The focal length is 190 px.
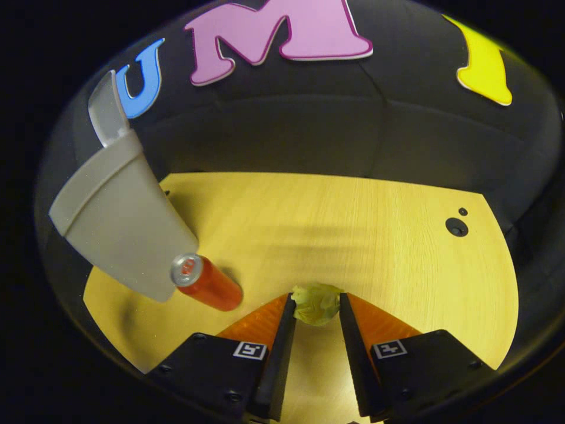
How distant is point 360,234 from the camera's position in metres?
0.333

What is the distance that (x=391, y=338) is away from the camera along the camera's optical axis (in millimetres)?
64

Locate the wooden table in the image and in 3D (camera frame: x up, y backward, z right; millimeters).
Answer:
(372, 236), at (-53, -326, 170)

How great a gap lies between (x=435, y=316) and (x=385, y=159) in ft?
1.345

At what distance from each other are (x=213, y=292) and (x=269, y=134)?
402mm

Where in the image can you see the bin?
(125, 229)

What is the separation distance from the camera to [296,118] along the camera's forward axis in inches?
14.78

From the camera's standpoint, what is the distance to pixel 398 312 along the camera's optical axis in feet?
0.677

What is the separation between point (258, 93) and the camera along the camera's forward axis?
335mm

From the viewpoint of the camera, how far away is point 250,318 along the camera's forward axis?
10.2cm

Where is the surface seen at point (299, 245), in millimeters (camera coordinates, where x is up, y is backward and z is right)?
(-70, -337, 30)

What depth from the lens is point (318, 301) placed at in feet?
0.424

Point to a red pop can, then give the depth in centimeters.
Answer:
(206, 284), 19.1 centimeters

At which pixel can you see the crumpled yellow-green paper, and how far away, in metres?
(316, 303), 0.128 metres

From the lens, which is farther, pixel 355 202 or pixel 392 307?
pixel 355 202

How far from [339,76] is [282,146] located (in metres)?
0.245

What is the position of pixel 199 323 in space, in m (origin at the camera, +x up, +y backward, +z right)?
(-0.205, -0.243, -0.147)

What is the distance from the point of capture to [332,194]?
43.5 centimetres

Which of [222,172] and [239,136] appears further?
[222,172]

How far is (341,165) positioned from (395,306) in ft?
1.290

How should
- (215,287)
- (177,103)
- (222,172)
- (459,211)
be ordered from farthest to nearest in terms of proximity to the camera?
(222,172) > (177,103) > (459,211) > (215,287)
